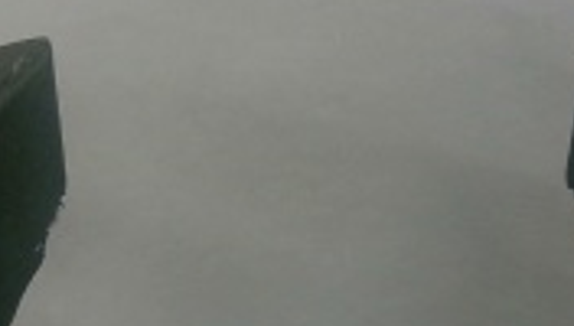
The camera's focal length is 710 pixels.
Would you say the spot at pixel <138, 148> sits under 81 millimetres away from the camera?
nope
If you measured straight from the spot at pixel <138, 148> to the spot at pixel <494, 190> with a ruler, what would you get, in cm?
6.5 centimetres
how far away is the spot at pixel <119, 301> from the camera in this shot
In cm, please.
12.4 centimetres
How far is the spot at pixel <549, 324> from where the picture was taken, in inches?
4.8 inches
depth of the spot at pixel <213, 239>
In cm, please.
12.6 centimetres
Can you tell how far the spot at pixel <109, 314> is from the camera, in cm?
12.3 centimetres
